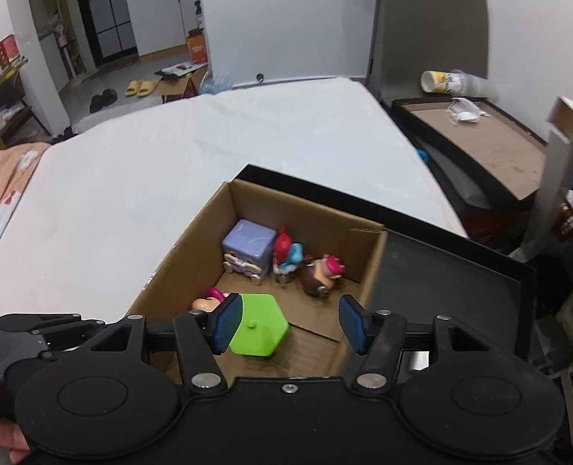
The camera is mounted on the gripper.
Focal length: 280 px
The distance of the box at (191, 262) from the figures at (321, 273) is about 5.0 inches.
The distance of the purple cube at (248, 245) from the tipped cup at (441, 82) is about 27.5 inches.
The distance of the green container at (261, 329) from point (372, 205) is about 7.9 inches.
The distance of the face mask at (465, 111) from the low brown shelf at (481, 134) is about 3.1 inches.
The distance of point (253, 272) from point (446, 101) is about 27.4 inches.
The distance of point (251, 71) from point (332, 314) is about 61.0 inches.
